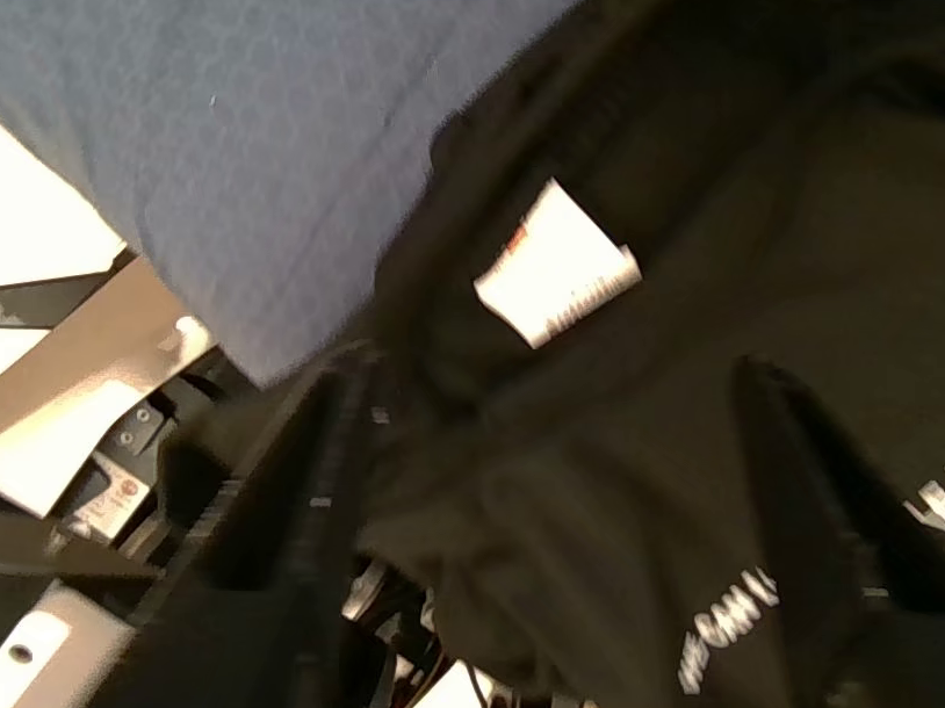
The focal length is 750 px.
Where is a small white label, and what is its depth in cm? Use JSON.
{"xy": [562, 269], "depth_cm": 17.2}
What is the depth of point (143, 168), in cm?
18.6
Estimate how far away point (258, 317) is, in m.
0.201
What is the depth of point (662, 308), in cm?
17.3
